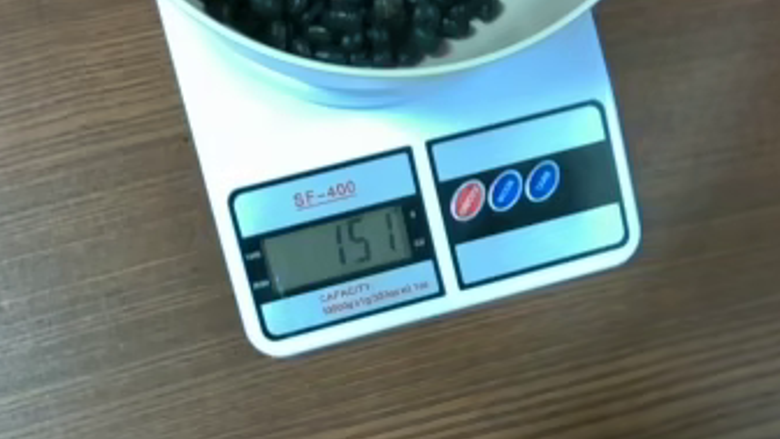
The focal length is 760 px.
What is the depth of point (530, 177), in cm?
27.6
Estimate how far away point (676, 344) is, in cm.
30.0
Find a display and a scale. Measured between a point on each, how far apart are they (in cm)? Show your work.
Display: pixel (349, 245), depth ≈ 27.1 cm
Scale: pixel (405, 210), depth ≈ 27.2 cm
Offset across the image ≈ 2.4 cm
Depth offset = 27.2 - 27.1 = 0.1 cm
Straight-line distance = √(offset across the image² + depth offset²) = √(2.4² + 0.1²) = 2.4 cm
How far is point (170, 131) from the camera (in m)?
0.28
